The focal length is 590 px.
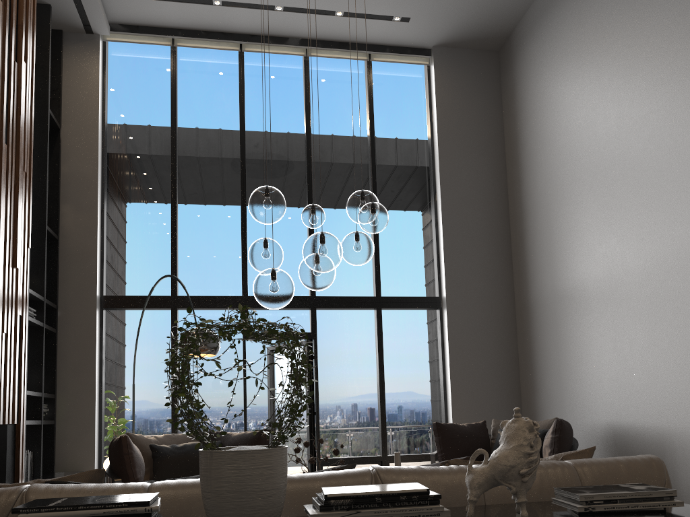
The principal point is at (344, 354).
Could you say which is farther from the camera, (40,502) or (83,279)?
(83,279)

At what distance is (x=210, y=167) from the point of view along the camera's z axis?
757cm

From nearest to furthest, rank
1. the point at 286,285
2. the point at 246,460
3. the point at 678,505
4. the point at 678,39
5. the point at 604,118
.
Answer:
the point at 246,460
the point at 678,505
the point at 286,285
the point at 678,39
the point at 604,118

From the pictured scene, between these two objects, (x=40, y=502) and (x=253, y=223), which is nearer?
(x=40, y=502)

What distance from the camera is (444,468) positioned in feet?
6.00

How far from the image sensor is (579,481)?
1839 millimetres

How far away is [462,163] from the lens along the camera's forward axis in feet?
25.9

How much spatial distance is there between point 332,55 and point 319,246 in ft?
18.5

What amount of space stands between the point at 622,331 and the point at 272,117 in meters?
5.12

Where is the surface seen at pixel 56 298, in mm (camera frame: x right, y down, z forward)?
(-3320, -643, 6782)

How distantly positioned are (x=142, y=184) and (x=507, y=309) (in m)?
4.95

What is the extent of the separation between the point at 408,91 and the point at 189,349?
7745 mm

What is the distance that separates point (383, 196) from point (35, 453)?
17.1ft

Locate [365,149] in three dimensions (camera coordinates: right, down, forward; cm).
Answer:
(28, -277, 797)

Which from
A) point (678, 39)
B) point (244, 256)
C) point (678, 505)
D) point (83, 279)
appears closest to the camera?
point (678, 505)

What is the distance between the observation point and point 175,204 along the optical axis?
24.1 ft

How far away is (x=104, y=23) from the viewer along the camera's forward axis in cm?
704

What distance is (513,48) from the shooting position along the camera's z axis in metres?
7.75

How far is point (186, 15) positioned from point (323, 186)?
8.63 feet

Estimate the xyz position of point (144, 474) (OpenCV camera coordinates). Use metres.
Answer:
(-1.65, 0.99, 4.86)

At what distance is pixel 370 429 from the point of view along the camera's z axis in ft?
24.8

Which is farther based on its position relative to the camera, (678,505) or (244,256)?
(244,256)

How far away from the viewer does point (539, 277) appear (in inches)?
282
